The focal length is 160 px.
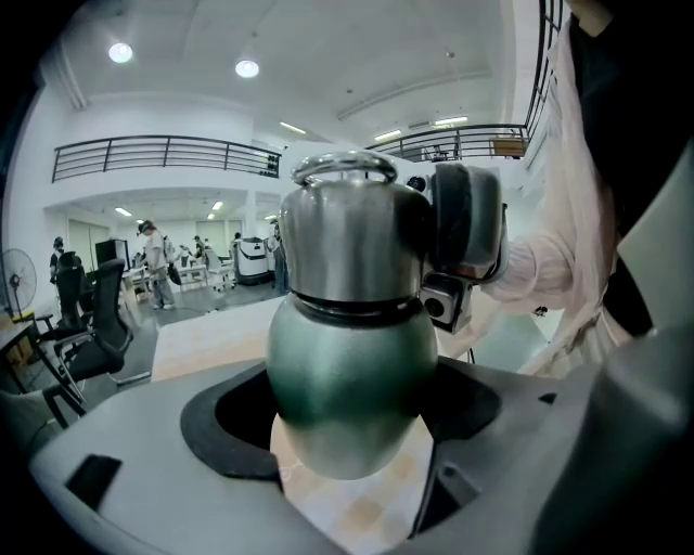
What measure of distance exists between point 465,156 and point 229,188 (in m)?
5.824

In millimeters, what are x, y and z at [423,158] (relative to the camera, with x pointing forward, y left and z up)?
(3425, -1941, 3077)

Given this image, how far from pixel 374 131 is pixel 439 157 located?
16.240ft

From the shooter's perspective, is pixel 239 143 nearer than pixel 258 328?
No

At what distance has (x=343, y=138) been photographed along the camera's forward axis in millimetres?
5472

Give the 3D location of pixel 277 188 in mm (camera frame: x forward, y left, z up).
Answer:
(4100, 2013, 2579)

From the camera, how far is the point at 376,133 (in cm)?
603.7

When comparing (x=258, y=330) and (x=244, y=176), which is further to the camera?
(x=244, y=176)

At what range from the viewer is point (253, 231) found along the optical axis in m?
3.836

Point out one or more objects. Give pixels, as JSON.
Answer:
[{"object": "steel lid", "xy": [348, 237]}, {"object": "bottle", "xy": [348, 379]}, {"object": "pale sleeve", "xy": [541, 271]}, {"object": "checked tablecloth", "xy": [359, 508]}]

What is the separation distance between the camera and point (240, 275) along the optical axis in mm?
3351

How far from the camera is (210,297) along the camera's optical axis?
2.649 metres

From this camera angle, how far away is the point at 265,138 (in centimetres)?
471.5

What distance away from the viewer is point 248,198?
3.613 metres

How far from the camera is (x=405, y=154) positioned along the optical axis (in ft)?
11.918

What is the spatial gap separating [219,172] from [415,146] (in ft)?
16.482

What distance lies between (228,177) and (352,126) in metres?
5.729

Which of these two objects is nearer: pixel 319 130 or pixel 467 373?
pixel 467 373
